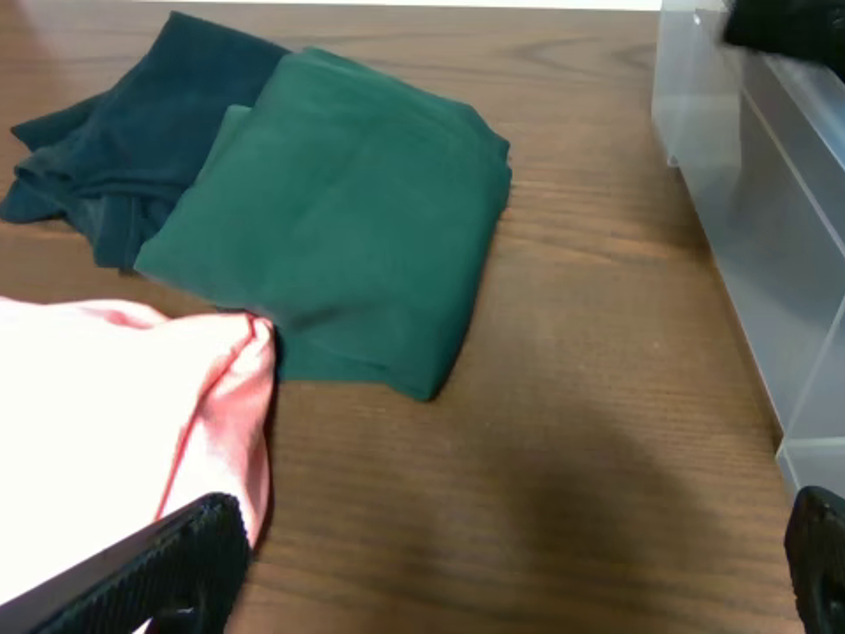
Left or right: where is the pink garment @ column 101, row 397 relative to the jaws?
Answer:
Left.
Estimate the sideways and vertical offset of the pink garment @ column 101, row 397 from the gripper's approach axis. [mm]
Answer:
142 mm left; 41 mm down.
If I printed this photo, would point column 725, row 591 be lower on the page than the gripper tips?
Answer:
Yes.
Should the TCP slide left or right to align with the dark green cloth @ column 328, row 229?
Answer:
Left.
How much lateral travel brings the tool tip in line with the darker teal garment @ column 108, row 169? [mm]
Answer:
224 mm left.
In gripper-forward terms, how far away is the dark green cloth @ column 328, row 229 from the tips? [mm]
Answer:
159 mm.
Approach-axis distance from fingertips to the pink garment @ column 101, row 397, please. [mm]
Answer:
97 mm.
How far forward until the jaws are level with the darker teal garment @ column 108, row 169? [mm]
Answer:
254 mm.
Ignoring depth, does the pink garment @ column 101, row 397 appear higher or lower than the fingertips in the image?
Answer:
Higher.
